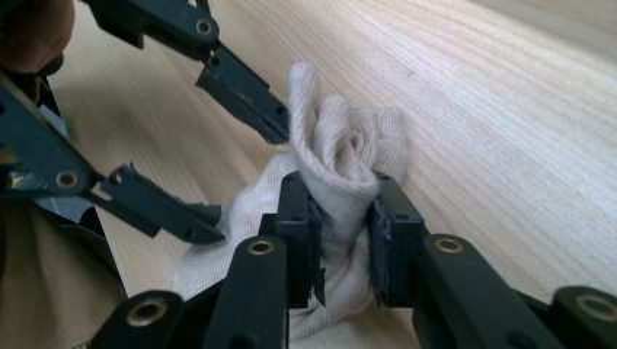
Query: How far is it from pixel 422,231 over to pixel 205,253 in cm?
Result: Approx. 6.0 cm
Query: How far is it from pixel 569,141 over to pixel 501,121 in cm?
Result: Approx. 2.1 cm
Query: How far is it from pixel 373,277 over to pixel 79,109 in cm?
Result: Approx. 22.5 cm
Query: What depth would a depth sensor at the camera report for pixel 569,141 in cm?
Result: Approx. 10.4 cm
